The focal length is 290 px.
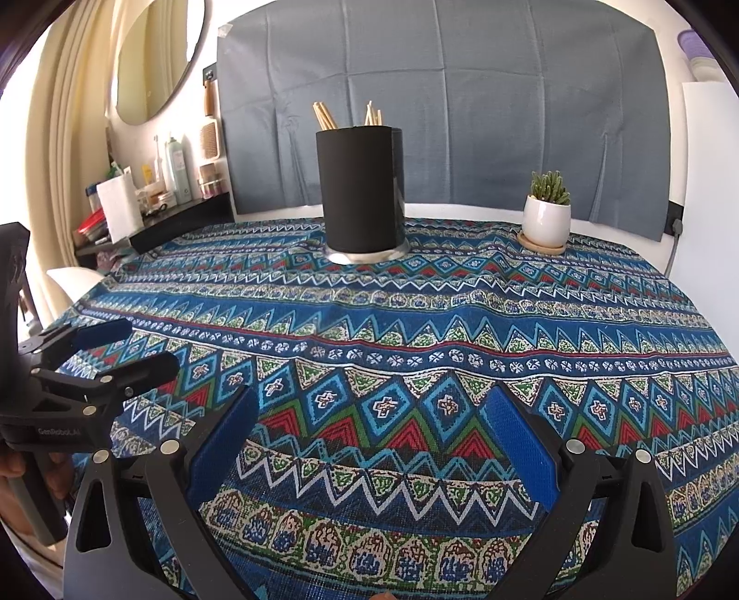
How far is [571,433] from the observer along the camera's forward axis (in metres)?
0.123

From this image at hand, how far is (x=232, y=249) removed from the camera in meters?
0.439

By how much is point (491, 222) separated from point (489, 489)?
1.510 feet

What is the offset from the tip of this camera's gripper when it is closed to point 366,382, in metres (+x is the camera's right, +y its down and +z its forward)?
(-0.002, 0.012, 0.047)

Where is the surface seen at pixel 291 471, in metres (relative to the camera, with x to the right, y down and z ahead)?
(-0.039, 0.083, 0.123)

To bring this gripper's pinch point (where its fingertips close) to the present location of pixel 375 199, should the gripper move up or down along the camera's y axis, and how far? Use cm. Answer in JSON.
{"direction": "up", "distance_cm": 15.8}

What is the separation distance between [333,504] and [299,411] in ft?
0.215

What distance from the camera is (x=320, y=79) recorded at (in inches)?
18.72

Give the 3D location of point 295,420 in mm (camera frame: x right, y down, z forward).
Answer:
(-43, 66, 153)

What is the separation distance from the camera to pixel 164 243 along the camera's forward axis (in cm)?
51.7

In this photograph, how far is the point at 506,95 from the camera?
1.312ft

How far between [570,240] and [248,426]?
52.4 centimetres

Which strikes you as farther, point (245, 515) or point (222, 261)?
point (222, 261)

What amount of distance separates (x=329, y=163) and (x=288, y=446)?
0.936ft

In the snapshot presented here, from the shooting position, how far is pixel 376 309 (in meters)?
0.249

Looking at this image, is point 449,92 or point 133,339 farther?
point 449,92

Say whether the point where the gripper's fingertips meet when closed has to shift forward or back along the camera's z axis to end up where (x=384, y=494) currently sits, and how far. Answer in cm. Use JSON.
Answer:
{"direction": "back", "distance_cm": 1.9}

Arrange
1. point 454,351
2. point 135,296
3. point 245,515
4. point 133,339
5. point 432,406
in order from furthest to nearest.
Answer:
point 135,296
point 133,339
point 454,351
point 432,406
point 245,515

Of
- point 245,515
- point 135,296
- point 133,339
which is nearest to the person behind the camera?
point 245,515

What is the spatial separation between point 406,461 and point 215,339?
189 millimetres

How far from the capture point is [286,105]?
0.526 metres

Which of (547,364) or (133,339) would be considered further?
(133,339)

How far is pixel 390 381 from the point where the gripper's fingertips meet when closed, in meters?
0.049

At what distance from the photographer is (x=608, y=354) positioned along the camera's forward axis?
0.556 ft

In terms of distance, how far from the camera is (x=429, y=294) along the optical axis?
0.266 meters

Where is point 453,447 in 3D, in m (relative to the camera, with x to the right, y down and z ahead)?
(0.044, 0.073, 0.130)

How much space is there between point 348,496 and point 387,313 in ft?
0.523
